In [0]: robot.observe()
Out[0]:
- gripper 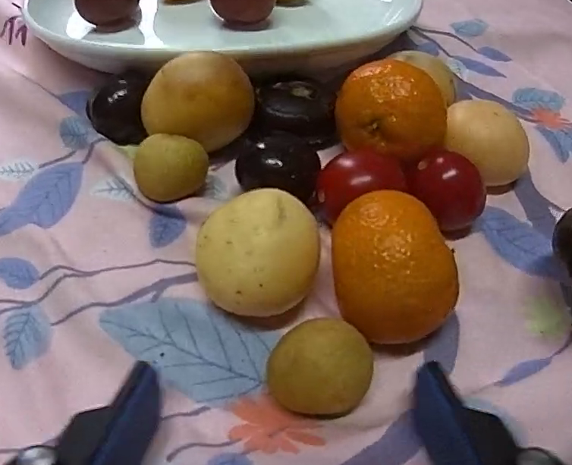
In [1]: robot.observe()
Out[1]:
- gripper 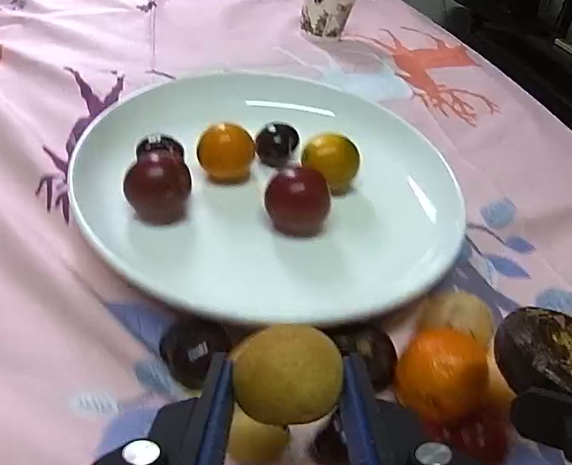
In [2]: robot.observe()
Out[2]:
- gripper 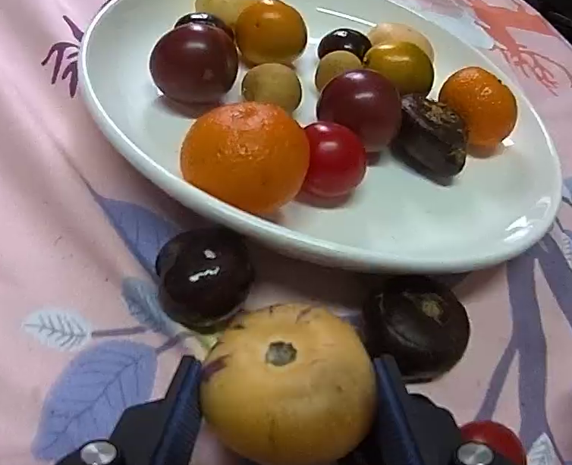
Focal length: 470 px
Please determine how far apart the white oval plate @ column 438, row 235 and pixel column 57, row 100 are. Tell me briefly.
Around 19.4 centimetres, point to point.
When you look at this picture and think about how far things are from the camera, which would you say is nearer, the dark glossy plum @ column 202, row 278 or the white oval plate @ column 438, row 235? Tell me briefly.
I'd say the dark glossy plum.
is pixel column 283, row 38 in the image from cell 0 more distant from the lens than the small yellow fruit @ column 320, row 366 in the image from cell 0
yes
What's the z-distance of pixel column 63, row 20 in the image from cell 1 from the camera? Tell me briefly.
Close to 51.8 centimetres.
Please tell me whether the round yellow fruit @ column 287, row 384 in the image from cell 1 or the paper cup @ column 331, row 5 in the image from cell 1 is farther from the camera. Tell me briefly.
The paper cup is the more distant one.
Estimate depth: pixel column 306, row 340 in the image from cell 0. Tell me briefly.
About 11.9 centimetres.
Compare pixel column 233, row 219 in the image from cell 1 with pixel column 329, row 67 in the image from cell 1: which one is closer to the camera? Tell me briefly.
Going with pixel column 233, row 219 in the image from cell 1.
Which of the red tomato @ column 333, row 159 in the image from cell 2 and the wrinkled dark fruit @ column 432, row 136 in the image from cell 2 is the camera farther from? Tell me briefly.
The wrinkled dark fruit sits farther back.
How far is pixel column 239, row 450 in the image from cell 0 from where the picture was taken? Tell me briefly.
I'd say 10.5 centimetres.
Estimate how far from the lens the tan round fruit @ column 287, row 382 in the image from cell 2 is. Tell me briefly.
I'd estimate 10.4 centimetres.
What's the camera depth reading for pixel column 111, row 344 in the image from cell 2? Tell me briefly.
Estimated at 14.3 centimetres.
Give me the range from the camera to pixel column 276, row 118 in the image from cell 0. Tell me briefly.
It's roughly 19.0 centimetres from the lens.
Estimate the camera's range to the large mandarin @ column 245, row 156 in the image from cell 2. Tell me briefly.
Its depth is about 15.2 centimetres.
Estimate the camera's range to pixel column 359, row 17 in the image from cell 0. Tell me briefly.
The camera is 28.6 centimetres from pixel column 359, row 17 in the image from cell 0.
